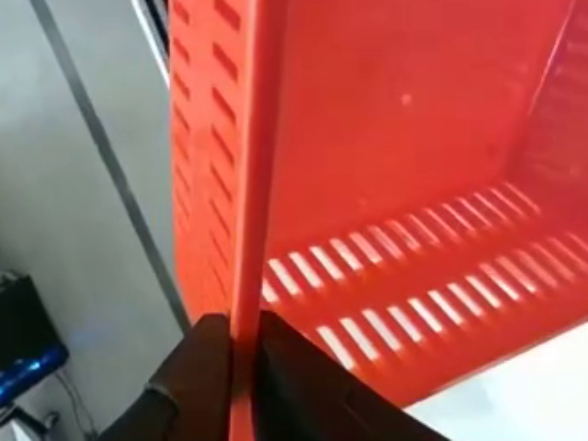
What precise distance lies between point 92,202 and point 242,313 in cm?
196.0

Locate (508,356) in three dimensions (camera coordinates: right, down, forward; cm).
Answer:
(6.4, 4.2, 18.9)

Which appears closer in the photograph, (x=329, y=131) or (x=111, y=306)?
(x=329, y=131)

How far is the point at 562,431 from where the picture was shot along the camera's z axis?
30.6 cm

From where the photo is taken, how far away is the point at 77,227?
80.11 inches

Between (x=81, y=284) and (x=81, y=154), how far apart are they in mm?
616

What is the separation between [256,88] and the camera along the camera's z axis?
0.08 m

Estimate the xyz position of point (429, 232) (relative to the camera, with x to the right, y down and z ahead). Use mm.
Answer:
(48, 5, 221)

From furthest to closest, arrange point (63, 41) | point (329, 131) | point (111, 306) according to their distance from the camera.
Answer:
point (111, 306)
point (63, 41)
point (329, 131)

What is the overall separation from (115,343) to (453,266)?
222.6 centimetres

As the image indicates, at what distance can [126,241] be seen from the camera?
6.248 ft

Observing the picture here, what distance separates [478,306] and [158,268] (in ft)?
5.75

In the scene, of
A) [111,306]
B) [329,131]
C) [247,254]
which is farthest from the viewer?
[111,306]

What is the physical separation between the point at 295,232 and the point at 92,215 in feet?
6.21

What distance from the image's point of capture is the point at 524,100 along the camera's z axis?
234 mm

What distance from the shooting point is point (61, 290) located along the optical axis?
230.8cm

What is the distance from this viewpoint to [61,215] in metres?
2.06

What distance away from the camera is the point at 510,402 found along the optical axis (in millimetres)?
318

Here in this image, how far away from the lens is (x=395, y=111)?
202 millimetres

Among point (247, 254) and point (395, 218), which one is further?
point (395, 218)

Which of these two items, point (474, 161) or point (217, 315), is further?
point (474, 161)

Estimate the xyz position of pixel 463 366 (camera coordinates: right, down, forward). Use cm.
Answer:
(5.0, 4.4, 18.3)

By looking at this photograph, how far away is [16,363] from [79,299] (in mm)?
450
